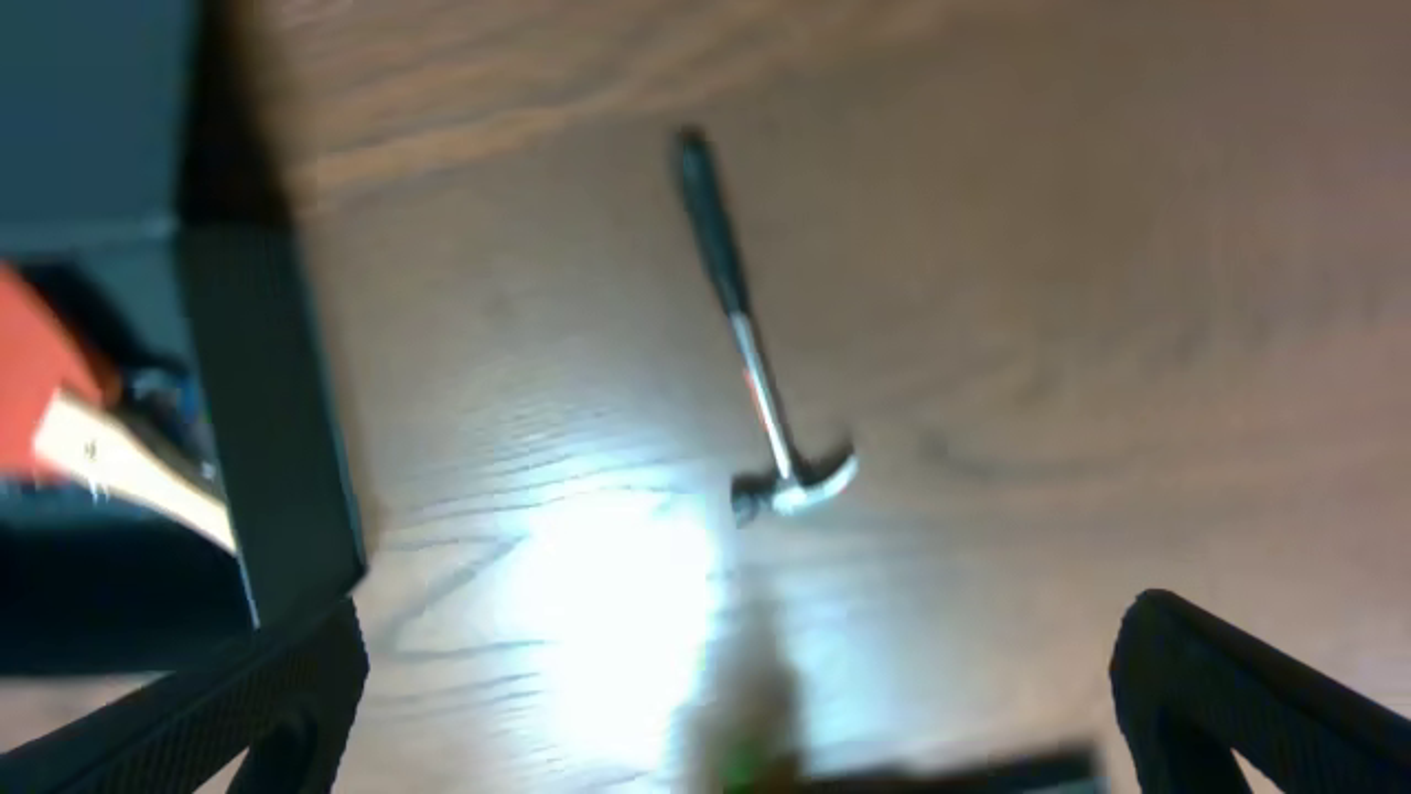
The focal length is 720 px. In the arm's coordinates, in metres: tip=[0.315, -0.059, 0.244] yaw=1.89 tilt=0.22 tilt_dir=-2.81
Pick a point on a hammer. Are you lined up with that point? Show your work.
Hammer: pixel (752, 353)
Going straight down, the gripper lands at: (704, 357)
Error right in the picture ≈ 0.024 m
Error up in the picture ≈ 0.003 m
Picture right, in the arm's axes = (cos(yaw), sin(yaw)) = (cos(1.89), sin(1.89)) = (-0.314, 0.949)
Picture up, in the arm's axes = (-sin(yaw), cos(yaw)) = (-0.949, -0.314)
Move = error right × picture right + error up × picture up = 0.024 × (-0.314, 0.949) + 0.003 × (-0.949, -0.314) = (-0.010, 0.022) m
New position = tip + move = (0.315, -0.059) + (-0.010, 0.022) = (0.305, -0.037) m
Distance to move = √((-0.010)² + 0.022²) = 0.024 m
Lined up (within 0.02 m)? 0.024 ≥ 0.02, so no
